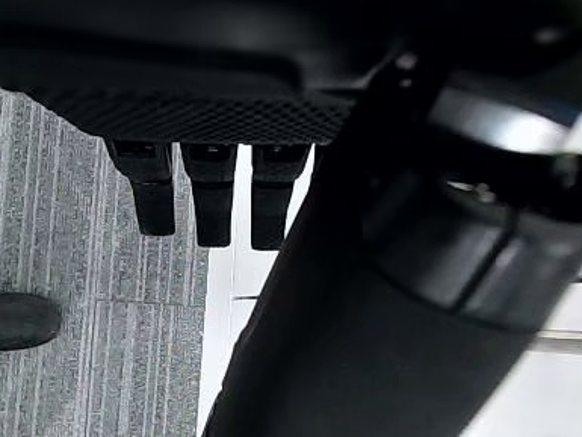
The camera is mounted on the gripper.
- estimated depth of the spot at (455,333) (metres): 0.043
- estimated depth of the spot at (297,132) (metres): 0.082
- estimated depth of the spot at (262,92) (metres): 0.060
- estimated depth of the spot at (478,399) (metres): 0.050
- estimated depth of the spot at (398,381) (metres): 0.045
- estimated depth of the spot at (24,316) (metres): 0.489
- sensor-to-spot at (154,345) distance (metres): 0.582
